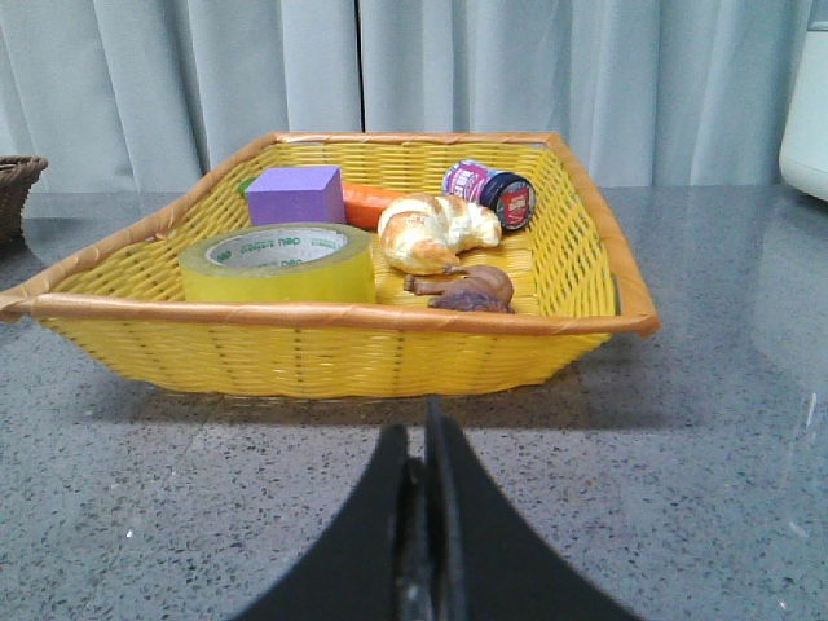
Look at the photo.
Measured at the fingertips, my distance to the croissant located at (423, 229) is 13.6 inches.
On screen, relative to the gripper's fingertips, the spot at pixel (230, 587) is lower.
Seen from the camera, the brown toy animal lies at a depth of 14.0 inches.
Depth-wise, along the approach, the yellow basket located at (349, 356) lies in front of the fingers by 6.4 inches.
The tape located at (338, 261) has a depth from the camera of 13.5 inches.
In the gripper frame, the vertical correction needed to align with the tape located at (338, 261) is 1.3 inches down.
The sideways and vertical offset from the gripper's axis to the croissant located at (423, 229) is 0.2 inches right and 1.7 inches down.
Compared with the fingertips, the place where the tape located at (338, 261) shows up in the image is higher.
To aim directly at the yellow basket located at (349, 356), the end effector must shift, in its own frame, down.
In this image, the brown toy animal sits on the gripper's right.
